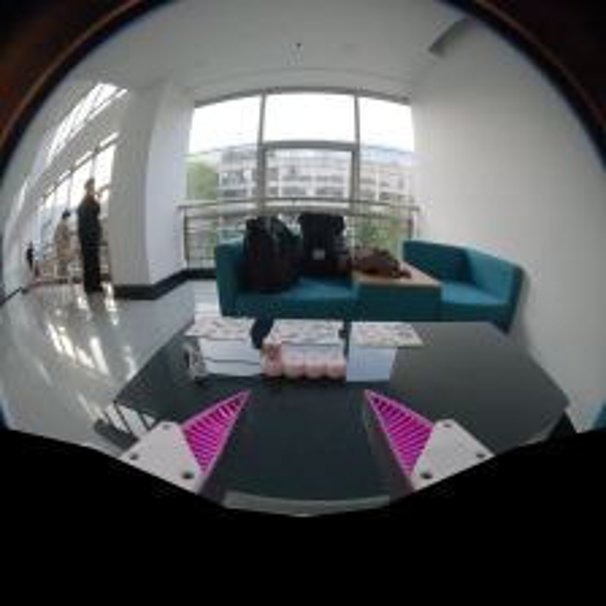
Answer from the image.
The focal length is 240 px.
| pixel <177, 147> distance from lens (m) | 2.40 |
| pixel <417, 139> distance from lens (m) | 2.29 |
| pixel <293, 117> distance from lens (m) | 2.57 |
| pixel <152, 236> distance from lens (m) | 2.36 |
